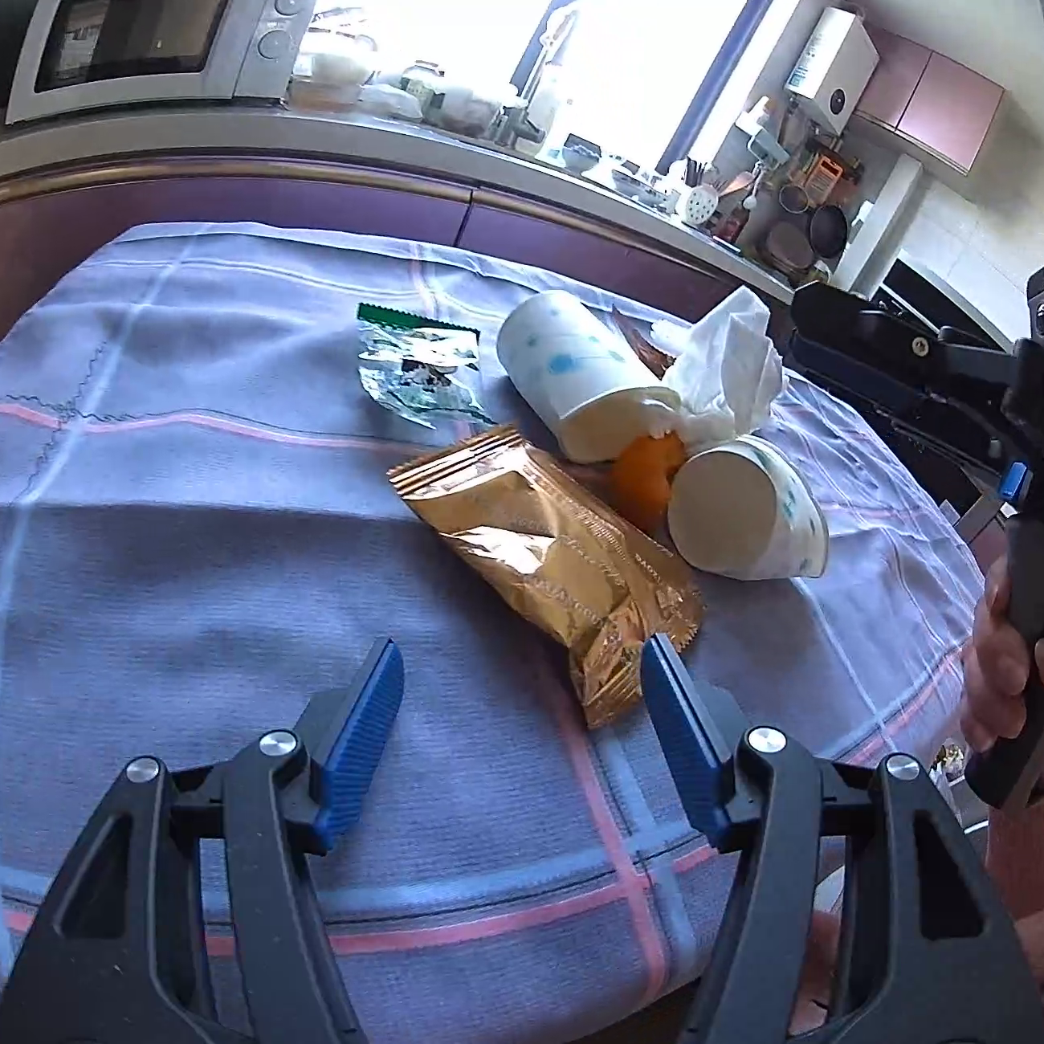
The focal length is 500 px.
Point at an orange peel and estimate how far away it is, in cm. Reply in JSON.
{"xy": [645, 475], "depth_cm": 20.3}
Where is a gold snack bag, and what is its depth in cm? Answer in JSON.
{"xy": [556, 563], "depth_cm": 14.7}
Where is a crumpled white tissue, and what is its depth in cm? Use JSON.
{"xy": [725, 370], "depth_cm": 21.4}
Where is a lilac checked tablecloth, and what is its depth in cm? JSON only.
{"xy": [155, 547], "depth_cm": 11.1}
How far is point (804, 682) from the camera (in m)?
0.18
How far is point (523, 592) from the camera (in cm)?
13.9
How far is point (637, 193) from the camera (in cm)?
116.5
